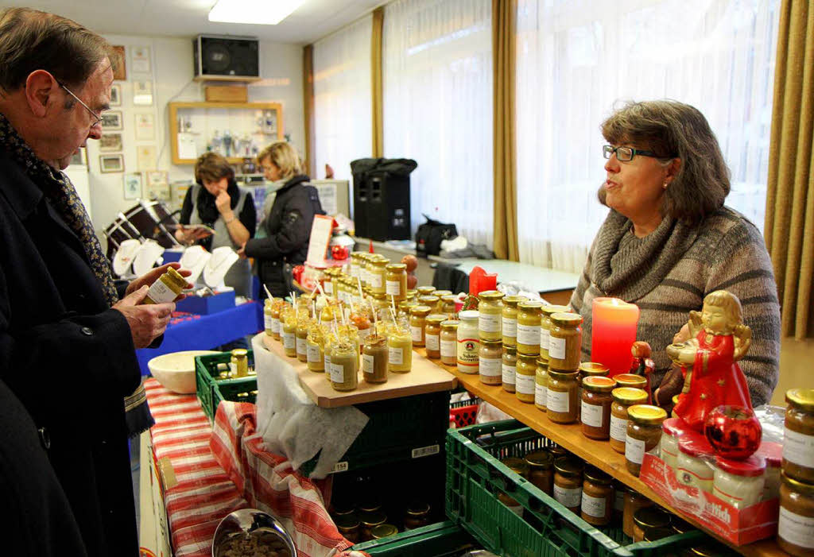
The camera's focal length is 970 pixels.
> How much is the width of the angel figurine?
0.12 m.
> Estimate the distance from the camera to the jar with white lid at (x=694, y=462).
1.47 m.
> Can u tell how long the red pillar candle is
0.15 m.
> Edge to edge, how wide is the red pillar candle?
0.08 m.
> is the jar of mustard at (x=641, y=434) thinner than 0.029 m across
No.
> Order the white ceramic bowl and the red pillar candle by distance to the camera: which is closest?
The red pillar candle.
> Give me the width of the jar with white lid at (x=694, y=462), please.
0.06 m.
